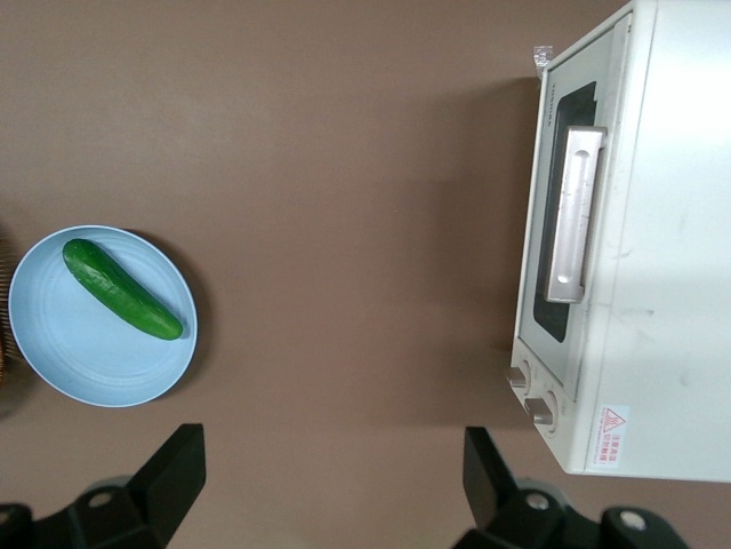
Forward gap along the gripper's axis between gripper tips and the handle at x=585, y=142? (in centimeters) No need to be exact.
18
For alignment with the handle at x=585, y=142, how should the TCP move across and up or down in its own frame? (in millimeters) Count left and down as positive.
(-165, -128)
